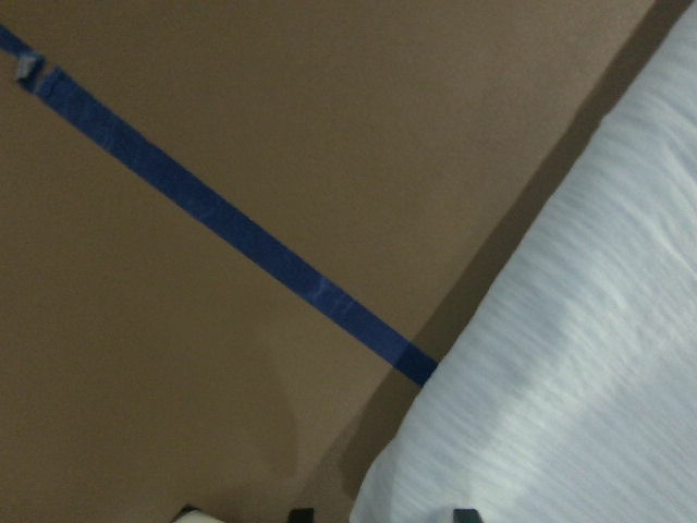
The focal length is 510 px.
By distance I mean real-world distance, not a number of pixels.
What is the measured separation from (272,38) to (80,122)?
58 millimetres

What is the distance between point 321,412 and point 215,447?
3.6 centimetres

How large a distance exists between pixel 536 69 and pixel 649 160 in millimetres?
44

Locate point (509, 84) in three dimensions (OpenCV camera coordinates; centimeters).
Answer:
(4.9, -5.5, 15.5)

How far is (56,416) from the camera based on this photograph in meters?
0.15

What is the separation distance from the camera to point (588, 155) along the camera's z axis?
15.7cm

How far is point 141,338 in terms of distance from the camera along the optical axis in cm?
15.3

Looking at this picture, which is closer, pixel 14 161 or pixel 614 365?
pixel 14 161

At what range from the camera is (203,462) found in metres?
0.16

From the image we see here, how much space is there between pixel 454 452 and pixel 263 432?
6.1cm

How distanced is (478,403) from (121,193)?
123mm

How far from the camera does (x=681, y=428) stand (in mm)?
169

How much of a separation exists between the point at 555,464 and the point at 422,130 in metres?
0.11

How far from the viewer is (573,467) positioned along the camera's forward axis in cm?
16.4

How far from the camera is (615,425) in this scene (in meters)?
0.17

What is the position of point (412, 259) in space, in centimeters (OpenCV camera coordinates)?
(2.0, -0.1, 16.0)

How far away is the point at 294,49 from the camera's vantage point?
0.473 feet

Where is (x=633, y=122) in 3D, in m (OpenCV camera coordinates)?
(0.086, -0.043, 0.154)

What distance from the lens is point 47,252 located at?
145mm
